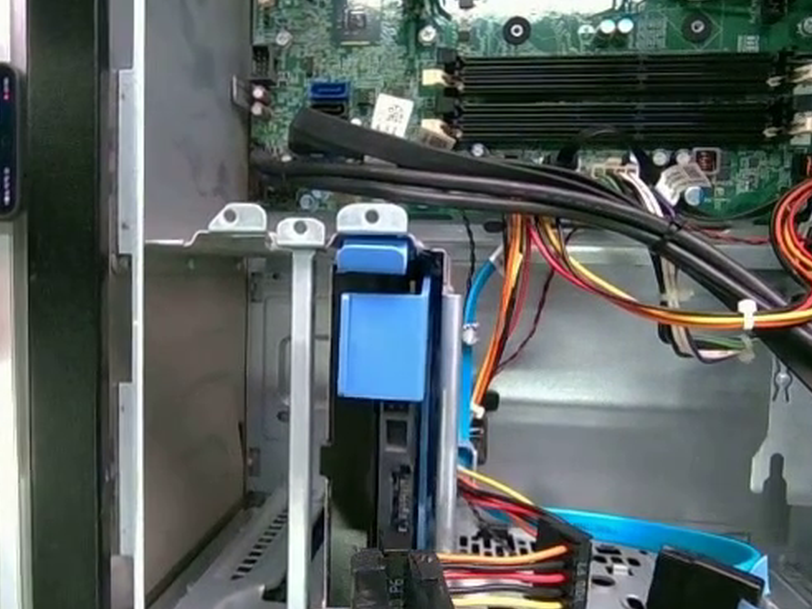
Find the disk. Give the pixel, then the depth in millimeters.
(381, 462), 169 mm
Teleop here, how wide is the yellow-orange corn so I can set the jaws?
I'd need a view that shows the yellow-orange corn, and this one doesn't.
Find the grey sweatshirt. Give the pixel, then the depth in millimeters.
I can't find the grey sweatshirt in this picture.
